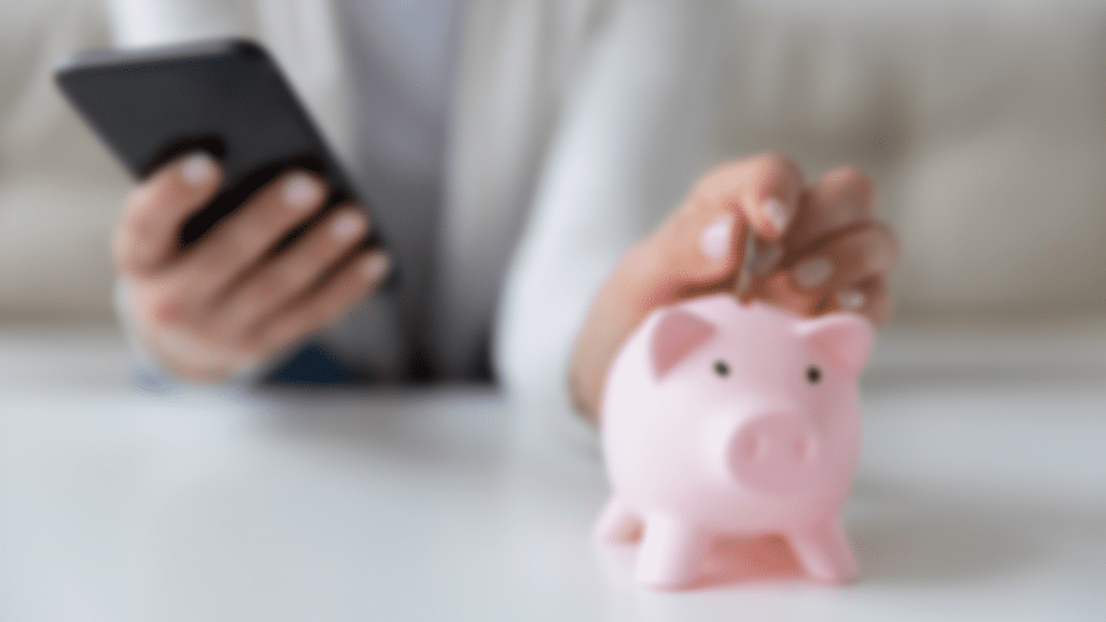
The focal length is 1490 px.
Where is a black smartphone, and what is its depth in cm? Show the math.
Location: (202, 118)
Edge pixels: (61, 66), (375, 221)
Size in pixels = √((375 − 61)² + (221 − 66)²) = 350 px
Real size ≈ 12.7 cm
Distance = focal length × real size / size in pixels = 1490 × 12.7 / 350 = 54.1 cm
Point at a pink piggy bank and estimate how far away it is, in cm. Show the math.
Location: (733, 435)
Edge pixels: (636, 577), (833, 313)
Size in pixels = √((833 − 636)² + (577 − 313)²) = 329 px
Real size ≈ 9.2 cm
Distance = focal length × real size / size in pixels = 1490 × 9.2 / 329 = 41.7 cm
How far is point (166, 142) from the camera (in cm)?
55.7
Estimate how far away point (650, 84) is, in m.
0.654
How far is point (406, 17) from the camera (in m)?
0.692
